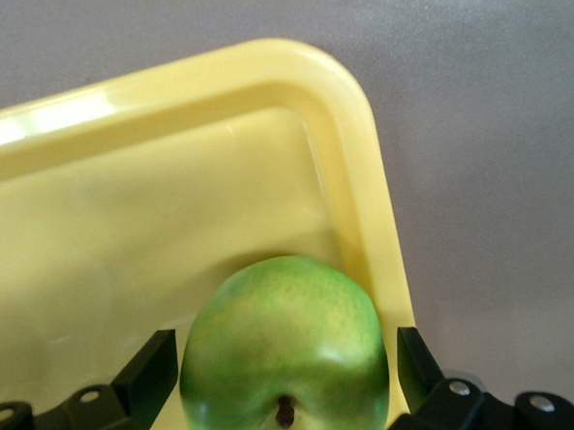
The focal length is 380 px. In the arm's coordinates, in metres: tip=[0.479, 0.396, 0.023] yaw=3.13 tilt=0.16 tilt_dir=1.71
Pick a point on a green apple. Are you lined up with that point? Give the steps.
Green apple: at (285, 350)
Going straight down, the gripper lands at: (287, 335)
Offset right in the image ~ 0.001 m
Offset up in the image ~ 0.022 m, ignoring height (the point only appears below the landing spot because of the viewpoint)
Image right, in the arm's axes = (cos(yaw), sin(yaw)) = (cos(3.13), sin(3.13)) = (-1.000, 0.012)
Image up, in the arm's axes = (-sin(yaw), cos(yaw)) = (-0.012, -1.000)
Move = offset right * image right + offset up * image up = 0.001 * (-1.000, 0.012) + 0.022 * (-0.012, -1.000) = (-0.001, -0.022) m
New position = tip + move = (0.479, 0.396) + (-0.001, -0.022) = (0.478, 0.374) m
Length of the move = sqrt((-0.001)**2 + (-0.022)**2) = 0.022 m
Lined up (within 0.02 m)? 0.022 >= 0.02, so no
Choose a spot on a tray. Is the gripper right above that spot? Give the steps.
Tray: at (156, 180)
Going straight down, the gripper lands at: (287, 335)
Offset right in the image ~ -0.056 m
Offset up in the image ~ 0.066 m
Image right, in the arm's axes = (cos(yaw), sin(yaw)) = (cos(3.13), sin(3.13)) = (-1.000, 0.012)
Image up, in the arm's axes = (-sin(yaw), cos(yaw)) = (-0.012, -1.000)
Move = offset right * image right + offset up * image up = -0.056 * (-1.000, 0.012) + 0.066 * (-0.012, -1.000) = (0.055, -0.067) m
New position = tip + move = (0.479, 0.396) + (0.055, -0.067) = (0.534, 0.329) m
Length of the move = sqrt(0.055**2 + (-0.067)**2) = 0.087 m
Lined up (within 0.02 m)? 0.087 >= 0.02, so no
